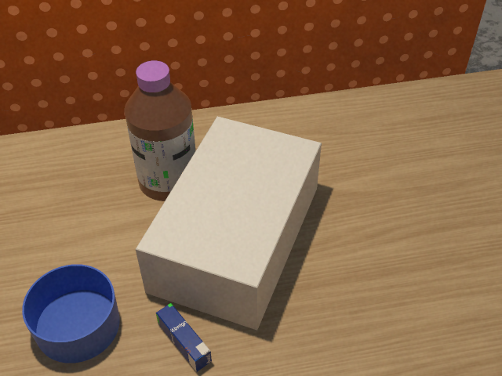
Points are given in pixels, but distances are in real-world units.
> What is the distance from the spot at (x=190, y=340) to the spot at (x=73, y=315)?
117 millimetres
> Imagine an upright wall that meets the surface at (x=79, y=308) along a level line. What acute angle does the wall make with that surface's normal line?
0°
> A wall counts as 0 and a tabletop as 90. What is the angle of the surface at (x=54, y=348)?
2°
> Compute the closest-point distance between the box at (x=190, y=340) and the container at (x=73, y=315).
34 millimetres
